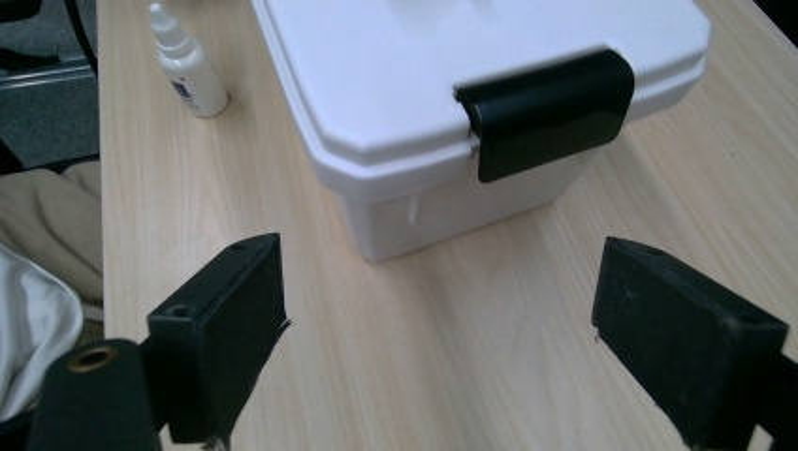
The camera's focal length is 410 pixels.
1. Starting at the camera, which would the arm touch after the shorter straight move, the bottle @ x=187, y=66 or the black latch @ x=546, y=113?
The black latch
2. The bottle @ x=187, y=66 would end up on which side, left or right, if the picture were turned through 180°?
Right
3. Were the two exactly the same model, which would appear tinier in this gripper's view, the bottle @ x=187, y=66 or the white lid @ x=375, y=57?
The bottle
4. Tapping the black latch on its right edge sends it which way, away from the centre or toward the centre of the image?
Toward the centre
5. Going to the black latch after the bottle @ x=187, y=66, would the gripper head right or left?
Right
